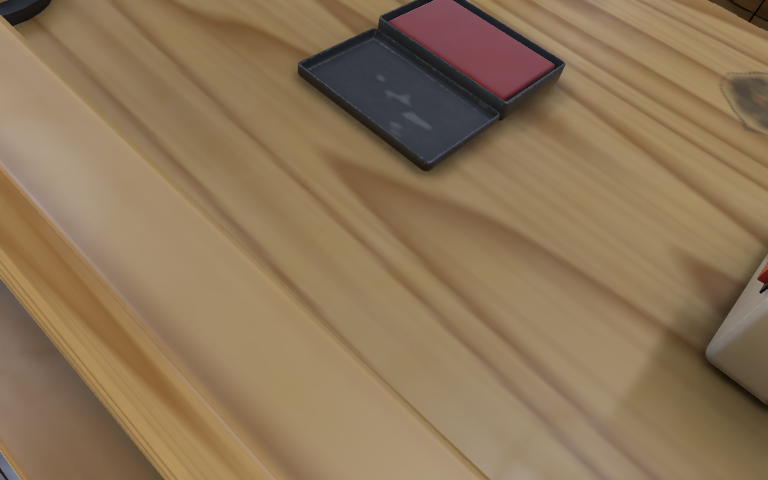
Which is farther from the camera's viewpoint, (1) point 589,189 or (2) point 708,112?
(2) point 708,112

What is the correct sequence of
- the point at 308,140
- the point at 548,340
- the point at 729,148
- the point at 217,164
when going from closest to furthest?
the point at 548,340, the point at 217,164, the point at 308,140, the point at 729,148

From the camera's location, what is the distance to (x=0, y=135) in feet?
0.469

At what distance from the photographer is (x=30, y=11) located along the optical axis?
371 millimetres

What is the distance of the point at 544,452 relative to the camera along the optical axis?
25.4 cm

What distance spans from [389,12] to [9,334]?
29.7 centimetres

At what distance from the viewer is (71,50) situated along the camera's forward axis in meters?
0.361

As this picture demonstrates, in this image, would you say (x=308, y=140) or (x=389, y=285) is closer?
(x=389, y=285)

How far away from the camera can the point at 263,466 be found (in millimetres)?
107

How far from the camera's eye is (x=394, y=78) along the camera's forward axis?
1.281 feet

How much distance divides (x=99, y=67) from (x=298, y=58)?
11.8cm

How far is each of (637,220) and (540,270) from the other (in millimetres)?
78

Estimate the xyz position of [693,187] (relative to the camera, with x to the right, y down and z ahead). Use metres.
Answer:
(0.191, -0.032, 0.377)

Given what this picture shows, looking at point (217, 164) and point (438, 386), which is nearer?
point (438, 386)

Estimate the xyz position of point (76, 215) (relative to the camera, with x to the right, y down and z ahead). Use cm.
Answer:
(-6.7, -0.5, 13.3)

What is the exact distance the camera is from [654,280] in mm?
324

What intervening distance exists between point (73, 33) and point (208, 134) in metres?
0.119

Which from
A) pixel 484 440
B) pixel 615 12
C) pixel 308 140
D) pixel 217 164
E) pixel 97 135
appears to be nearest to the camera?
pixel 97 135

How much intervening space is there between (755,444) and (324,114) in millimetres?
276

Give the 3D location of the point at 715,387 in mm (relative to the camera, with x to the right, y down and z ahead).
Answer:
(156, 70, 288)

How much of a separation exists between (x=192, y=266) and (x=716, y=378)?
26.4 cm

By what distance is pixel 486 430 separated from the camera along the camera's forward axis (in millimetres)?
256

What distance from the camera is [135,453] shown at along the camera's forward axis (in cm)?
22.8
